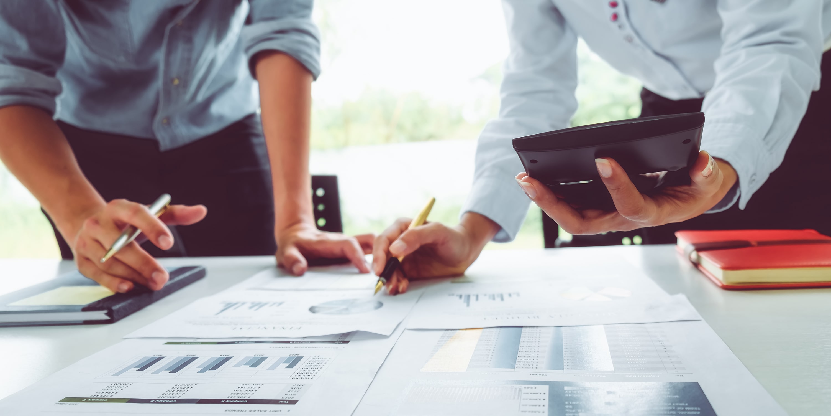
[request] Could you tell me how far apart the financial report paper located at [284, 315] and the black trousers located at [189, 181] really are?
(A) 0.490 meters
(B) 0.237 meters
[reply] A
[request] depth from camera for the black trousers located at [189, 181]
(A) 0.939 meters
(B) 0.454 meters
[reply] A
